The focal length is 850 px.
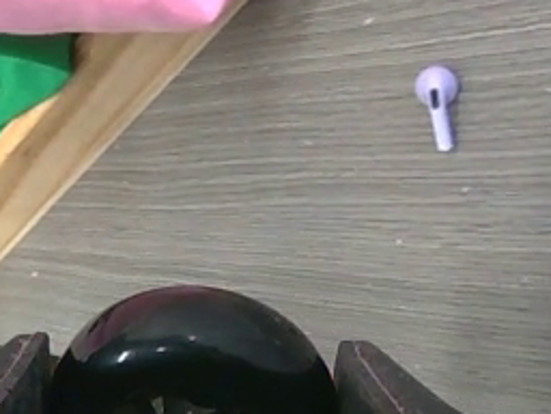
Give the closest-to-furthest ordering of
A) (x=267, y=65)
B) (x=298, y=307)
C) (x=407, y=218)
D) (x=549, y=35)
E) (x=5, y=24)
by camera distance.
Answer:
(x=5, y=24), (x=549, y=35), (x=407, y=218), (x=298, y=307), (x=267, y=65)

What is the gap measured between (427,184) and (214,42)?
0.144 meters

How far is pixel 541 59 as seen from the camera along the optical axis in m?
0.314

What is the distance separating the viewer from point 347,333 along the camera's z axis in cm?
34.3

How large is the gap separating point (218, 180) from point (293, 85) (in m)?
0.058

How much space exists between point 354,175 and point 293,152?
0.115ft

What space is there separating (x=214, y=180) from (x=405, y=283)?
0.383ft

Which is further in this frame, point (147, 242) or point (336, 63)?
point (147, 242)

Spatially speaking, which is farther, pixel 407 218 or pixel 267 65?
pixel 267 65

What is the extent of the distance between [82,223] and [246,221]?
120mm

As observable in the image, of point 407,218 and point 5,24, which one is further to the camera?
point 407,218

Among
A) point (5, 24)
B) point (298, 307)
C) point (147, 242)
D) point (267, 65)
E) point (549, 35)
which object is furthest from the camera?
point (147, 242)

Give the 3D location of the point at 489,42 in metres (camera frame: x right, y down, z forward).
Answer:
(0.080, -0.061, 0.328)

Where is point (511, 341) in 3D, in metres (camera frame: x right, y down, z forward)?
(0.082, 0.047, 0.301)

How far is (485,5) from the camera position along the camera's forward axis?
33.1cm

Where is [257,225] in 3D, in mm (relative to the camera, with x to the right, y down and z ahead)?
(-9, 9, 383)

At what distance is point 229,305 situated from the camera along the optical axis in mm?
136

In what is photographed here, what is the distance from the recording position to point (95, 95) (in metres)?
0.422

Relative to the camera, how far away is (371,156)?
0.352 metres

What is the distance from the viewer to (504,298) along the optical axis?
306 mm

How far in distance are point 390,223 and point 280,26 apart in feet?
0.371

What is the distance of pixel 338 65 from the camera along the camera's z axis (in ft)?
1.215

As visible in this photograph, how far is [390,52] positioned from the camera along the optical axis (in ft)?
1.163
